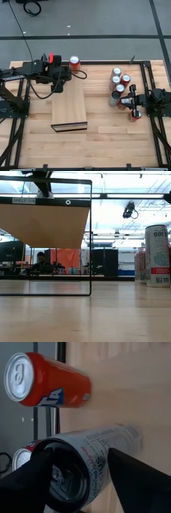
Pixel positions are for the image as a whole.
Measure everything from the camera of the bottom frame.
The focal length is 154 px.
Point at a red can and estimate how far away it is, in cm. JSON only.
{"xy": [50, 387], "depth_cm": 17.7}
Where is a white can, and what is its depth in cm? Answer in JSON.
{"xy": [105, 443], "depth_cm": 13.5}
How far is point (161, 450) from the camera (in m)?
0.196
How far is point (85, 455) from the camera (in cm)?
11.0
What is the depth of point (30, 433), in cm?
174.0
